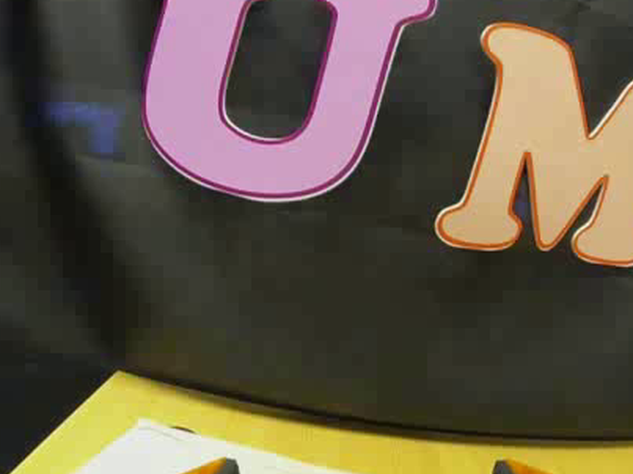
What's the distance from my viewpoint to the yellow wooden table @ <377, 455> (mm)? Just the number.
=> 573
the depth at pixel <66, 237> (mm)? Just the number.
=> 587
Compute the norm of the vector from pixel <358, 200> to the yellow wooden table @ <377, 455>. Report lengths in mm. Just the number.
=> 361
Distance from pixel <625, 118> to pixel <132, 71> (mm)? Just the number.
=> 587
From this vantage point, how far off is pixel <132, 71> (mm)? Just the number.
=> 523
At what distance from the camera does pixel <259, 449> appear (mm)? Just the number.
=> 548
